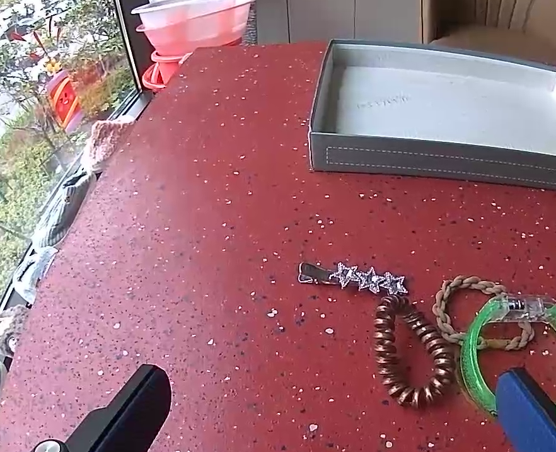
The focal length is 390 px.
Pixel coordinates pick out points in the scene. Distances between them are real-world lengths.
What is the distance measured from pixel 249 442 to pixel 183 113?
32.5cm

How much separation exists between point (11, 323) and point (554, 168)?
0.82 metres

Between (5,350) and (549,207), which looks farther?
(5,350)

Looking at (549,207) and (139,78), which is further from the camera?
(139,78)

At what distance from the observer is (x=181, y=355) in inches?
7.98

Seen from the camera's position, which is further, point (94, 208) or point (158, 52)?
point (158, 52)

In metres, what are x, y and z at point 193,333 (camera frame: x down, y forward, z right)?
(0.060, 0.212, -0.049)

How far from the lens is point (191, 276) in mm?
240

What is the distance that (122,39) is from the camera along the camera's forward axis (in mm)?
1162

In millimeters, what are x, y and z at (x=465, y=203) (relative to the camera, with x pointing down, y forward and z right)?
(-18, 259, 135)

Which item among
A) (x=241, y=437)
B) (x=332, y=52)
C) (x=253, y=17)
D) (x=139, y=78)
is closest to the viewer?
(x=241, y=437)

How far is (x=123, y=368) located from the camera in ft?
0.66

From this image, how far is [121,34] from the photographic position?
1.15m

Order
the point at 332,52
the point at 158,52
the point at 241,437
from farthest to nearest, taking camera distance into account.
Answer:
1. the point at 158,52
2. the point at 332,52
3. the point at 241,437

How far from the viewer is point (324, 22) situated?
5.031 ft

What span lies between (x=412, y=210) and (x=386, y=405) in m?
0.14

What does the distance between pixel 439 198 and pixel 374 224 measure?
0.06 m

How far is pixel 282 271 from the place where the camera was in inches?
9.26

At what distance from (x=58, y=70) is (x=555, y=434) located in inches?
45.11

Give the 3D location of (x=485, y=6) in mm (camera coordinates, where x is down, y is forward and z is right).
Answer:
(-675, 906, 585)

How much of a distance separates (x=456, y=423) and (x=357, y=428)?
0.05 m

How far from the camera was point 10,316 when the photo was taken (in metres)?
0.61

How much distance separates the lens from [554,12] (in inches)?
30.45
